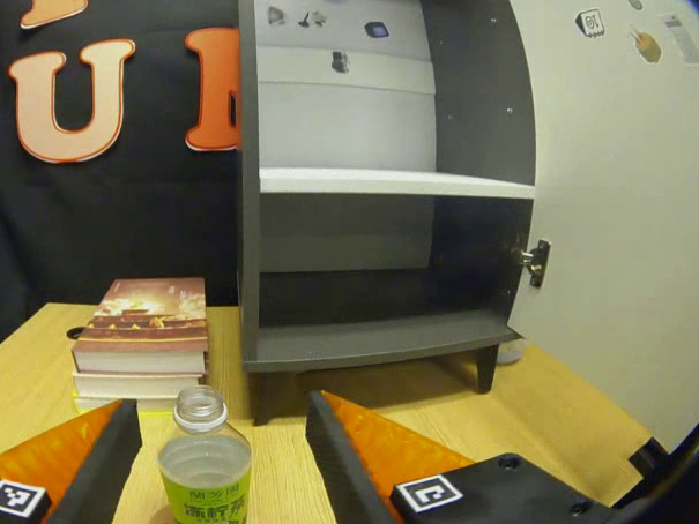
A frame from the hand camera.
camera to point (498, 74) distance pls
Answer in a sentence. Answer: Point (498, 74) sits 45.1cm from the camera.
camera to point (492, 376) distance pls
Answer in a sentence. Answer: Point (492, 376) sits 52.1cm from the camera.
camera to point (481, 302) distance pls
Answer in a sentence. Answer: Point (481, 302) sits 55.3cm from the camera.
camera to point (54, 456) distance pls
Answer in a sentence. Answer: Point (54, 456) sits 7.2cm from the camera.
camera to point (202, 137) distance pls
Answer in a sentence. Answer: Point (202, 137) sits 65.8cm from the camera.
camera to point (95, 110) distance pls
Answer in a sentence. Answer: Point (95, 110) sits 58.0cm from the camera.
